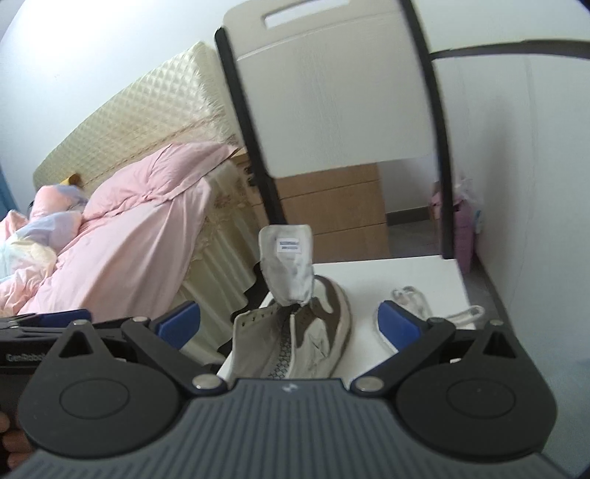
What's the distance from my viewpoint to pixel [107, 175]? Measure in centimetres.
123 centimetres
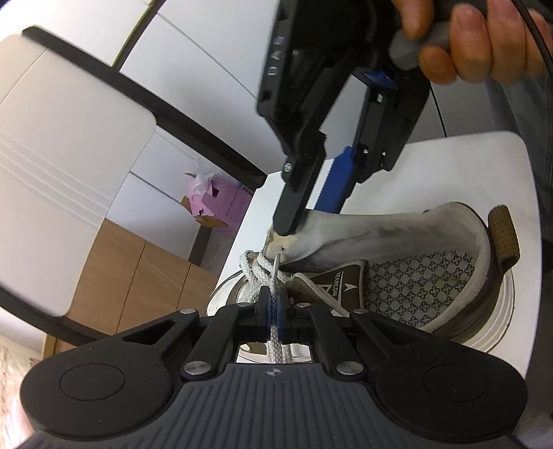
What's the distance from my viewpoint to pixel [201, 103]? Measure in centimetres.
58 centimetres
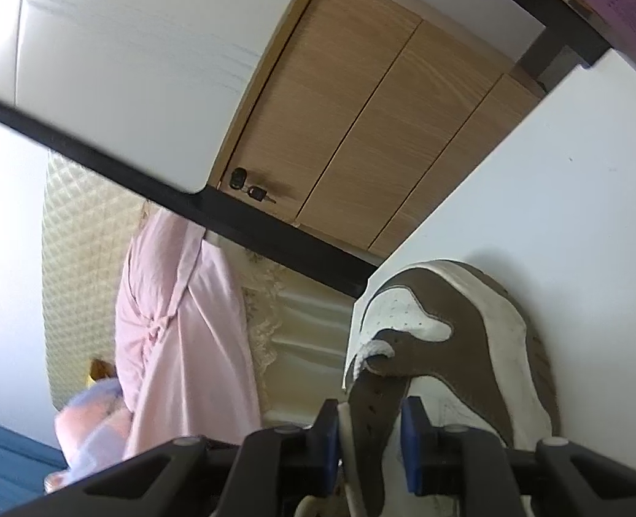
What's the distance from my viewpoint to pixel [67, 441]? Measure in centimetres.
115 centimetres
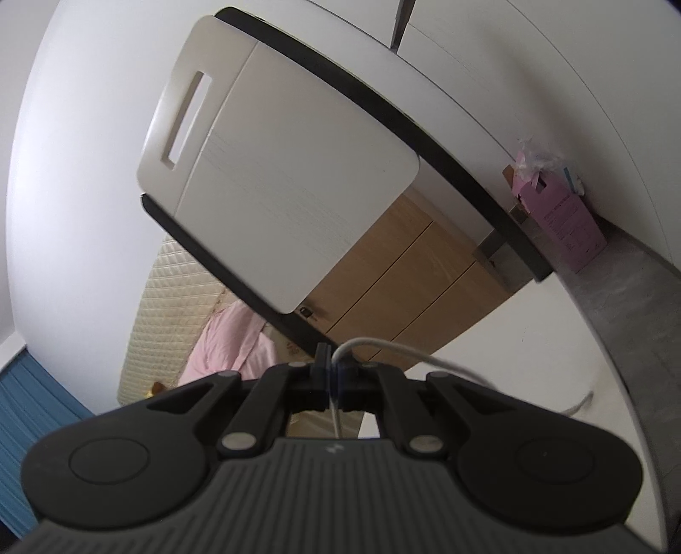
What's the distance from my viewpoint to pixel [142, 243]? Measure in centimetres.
129 centimetres
